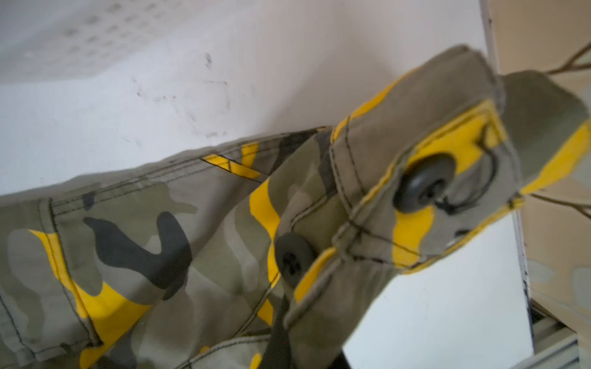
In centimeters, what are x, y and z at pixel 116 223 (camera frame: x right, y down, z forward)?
(-14.8, 3.3, 16.5)

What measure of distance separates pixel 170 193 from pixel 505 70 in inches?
15.03

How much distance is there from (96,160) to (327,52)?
200 mm

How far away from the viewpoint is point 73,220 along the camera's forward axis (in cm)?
16.1

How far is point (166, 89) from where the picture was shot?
0.159m

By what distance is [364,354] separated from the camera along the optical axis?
9.10 inches

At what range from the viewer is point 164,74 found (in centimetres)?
15.8

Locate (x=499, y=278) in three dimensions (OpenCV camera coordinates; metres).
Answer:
(0.233, 0.109, 0.243)

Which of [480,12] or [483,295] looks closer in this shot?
[480,12]

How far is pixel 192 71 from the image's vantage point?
0.525 ft

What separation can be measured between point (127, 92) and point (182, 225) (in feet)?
0.341

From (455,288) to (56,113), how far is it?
0.399 m

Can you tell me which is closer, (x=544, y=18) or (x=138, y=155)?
(x=138, y=155)

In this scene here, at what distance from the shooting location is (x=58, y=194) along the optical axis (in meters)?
0.159

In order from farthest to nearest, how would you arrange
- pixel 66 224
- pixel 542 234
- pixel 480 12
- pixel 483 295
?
pixel 542 234, pixel 483 295, pixel 480 12, pixel 66 224

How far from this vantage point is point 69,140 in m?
0.155

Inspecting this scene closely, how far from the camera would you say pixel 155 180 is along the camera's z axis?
167 millimetres

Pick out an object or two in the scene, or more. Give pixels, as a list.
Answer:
- waistband [416,191]
